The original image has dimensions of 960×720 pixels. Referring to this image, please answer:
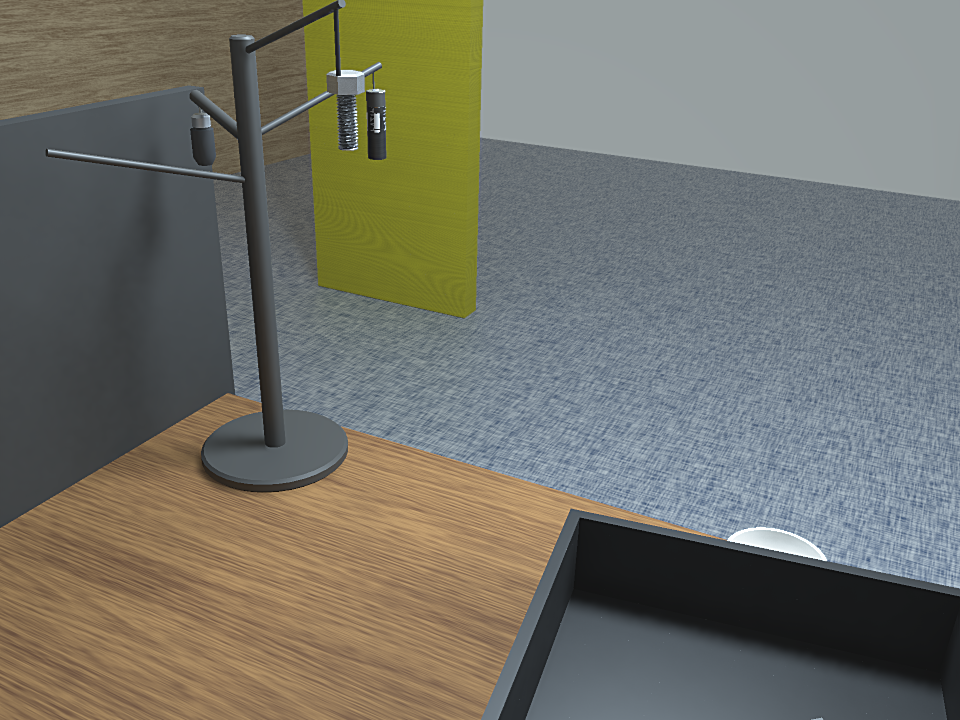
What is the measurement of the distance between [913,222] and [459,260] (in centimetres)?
236.8

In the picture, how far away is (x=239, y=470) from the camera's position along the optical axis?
896 millimetres

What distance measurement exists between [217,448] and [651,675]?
0.490 meters

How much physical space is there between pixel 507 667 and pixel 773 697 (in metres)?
0.215

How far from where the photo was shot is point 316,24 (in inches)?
111.45

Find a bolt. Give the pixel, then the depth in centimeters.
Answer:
[346,104], 70.3 centimeters

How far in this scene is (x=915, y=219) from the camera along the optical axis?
13.670ft

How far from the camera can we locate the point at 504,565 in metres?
0.795

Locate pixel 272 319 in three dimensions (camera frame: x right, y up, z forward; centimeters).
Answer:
(-19.9, 3.9, 88.0)

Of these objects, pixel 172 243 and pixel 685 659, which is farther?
pixel 172 243

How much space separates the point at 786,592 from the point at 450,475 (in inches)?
13.78

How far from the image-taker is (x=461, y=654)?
0.697m

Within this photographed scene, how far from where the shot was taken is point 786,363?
2.745 metres

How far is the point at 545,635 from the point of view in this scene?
664 mm

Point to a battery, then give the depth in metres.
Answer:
(376, 124), 0.886 metres

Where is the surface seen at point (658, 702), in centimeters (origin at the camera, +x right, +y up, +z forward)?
(12.7, -24.5, 65.5)

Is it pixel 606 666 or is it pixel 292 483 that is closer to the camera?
pixel 606 666

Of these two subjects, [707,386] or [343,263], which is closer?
[707,386]

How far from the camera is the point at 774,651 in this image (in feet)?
2.310
